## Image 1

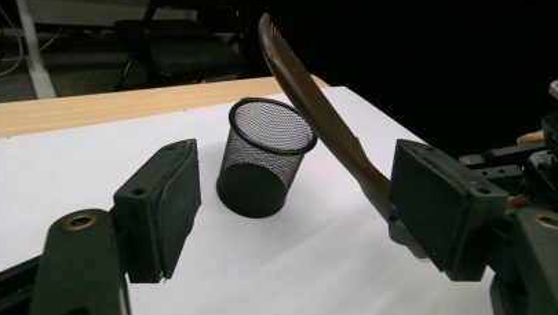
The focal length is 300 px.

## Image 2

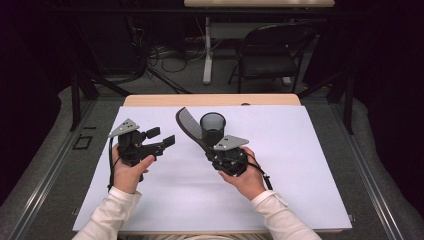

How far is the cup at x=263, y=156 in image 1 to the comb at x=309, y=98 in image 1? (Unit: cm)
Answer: Just about 13.3 cm.
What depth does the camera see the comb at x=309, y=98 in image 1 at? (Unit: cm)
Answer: Roughly 14.3 cm.
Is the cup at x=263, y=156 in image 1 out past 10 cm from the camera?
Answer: yes
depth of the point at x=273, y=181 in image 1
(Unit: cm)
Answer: I'd estimate 29.6 cm.
